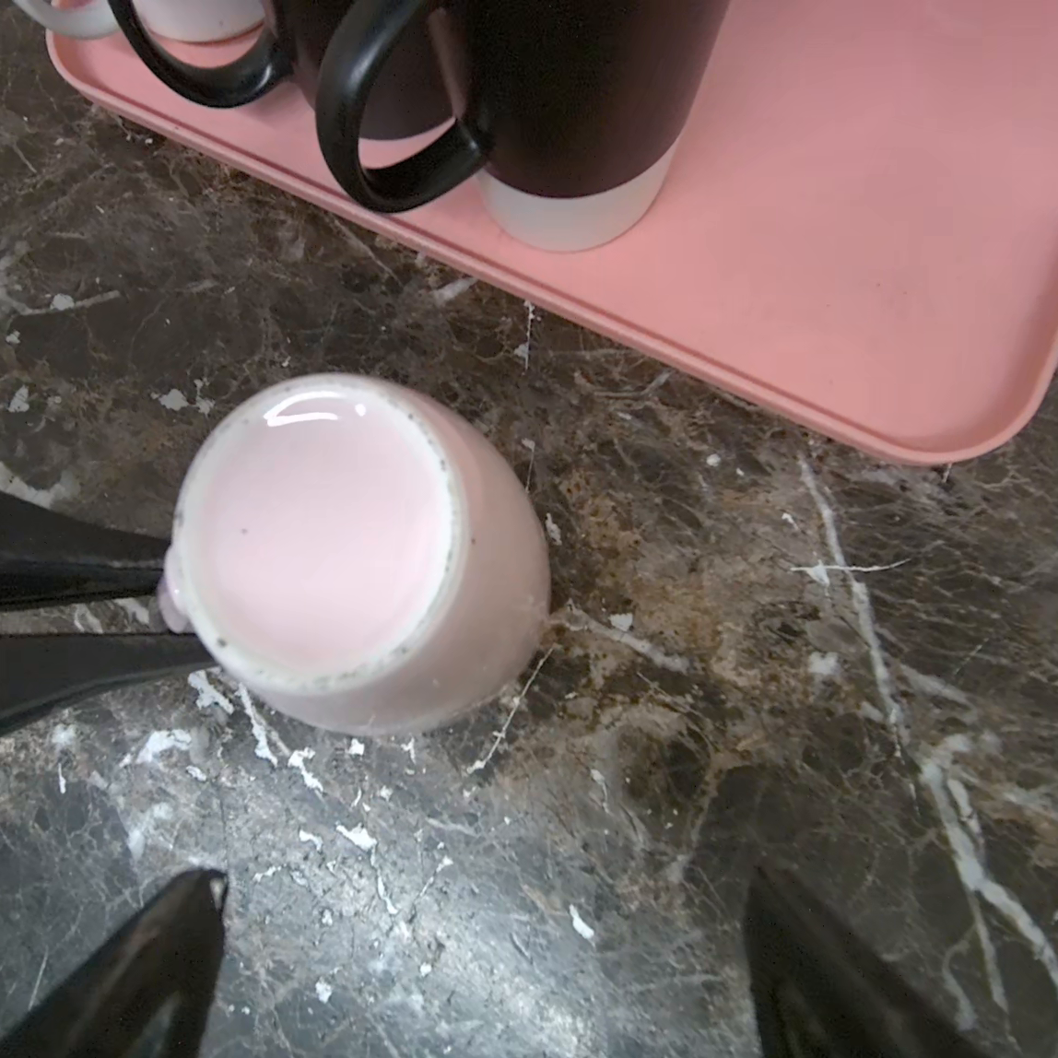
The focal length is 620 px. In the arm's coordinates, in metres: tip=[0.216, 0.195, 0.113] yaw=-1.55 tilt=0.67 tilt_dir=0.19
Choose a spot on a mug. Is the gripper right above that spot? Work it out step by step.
Mug: pixel (355, 570)
Where the gripper would land: (517, 783)
Error right in the image ≈ -0.021 m
Error up in the image ≈ 0.048 m
Image right, in the arm's axes = (cos(yaw), sin(yaw)) = (cos(-1.55), sin(-1.55)) = (0.021, -1.000)
Image up, in the arm's axes = (-sin(yaw), cos(yaw)) = (1.000, 0.021)
Move = error right × image right + error up × image up = -0.021 × (0.021, -1.000) + 0.048 × (1.000, 0.021) = (0.048, 0.022) m
Target = tip + move = (0.216, 0.195) + (0.048, 0.022) = (0.264, 0.217) m
Length of the move = √(0.048² + 0.022²) = 0.053 m
Lined up (within 0.02 m)? 0.053 ≥ 0.02, so no
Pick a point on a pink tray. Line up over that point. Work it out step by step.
Pink tray: pixel (852, 266)
Where the gripper would land: (517, 783)
Error right in the image ≈ 0.114 m
Error up in the image ≈ 0.155 m
Image right, in the arm's axes = (cos(yaw), sin(yaw)) = (cos(-1.55), sin(-1.55)) = (0.021, -1.000)
Image up, in the arm's axes = (-sin(yaw), cos(yaw)) = (1.000, 0.021)
Move = error right × image right + error up × image up = 0.114 × (0.021, -1.000) + 0.155 × (1.000, 0.021) = (0.157, -0.111) m
Target = tip + move = (0.216, 0.195) + (0.157, -0.111) = (0.373, 0.084) m
Length of the move = √(0.157² + (-0.111)²) = 0.192 m
Lined up already (within 0.02 m)? 0.192 ≥ 0.02, so no
